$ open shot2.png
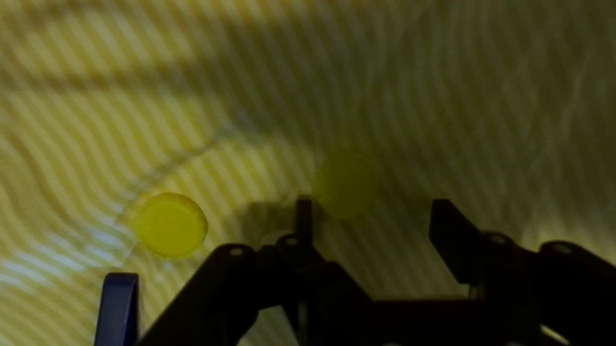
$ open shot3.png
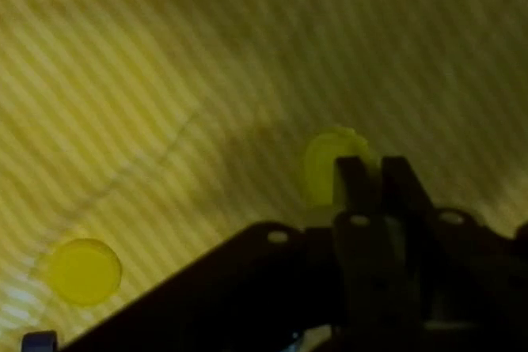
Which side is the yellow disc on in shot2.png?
left
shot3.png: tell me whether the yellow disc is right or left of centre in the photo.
left
